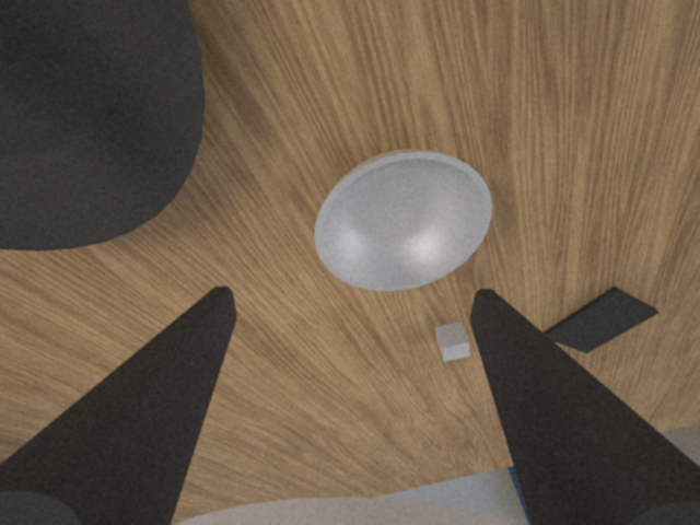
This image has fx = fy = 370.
the surface at (691, 81) distance to camera:
163 millimetres
camera range to the cube near (452, 341):
266 millimetres
estimated 3D distance, the cube near (452, 341) to the surface at (691, 81):
188 millimetres
spatial distance the tile near (601, 321) to the surface at (159, 143):
323 millimetres
nearer to lens (the bowl near (403, 220) / the tile near (601, 321)):
The bowl
the surface at (400, 141)/the surface at (159, 143) closer to camera:
The surface at (159, 143)
nearest to cam (the surface at (664, 273)|the surface at (595, 343)):
The surface at (664, 273)
the surface at (307, 143) or the surface at (446, 244) nearer camera:
The surface at (307, 143)
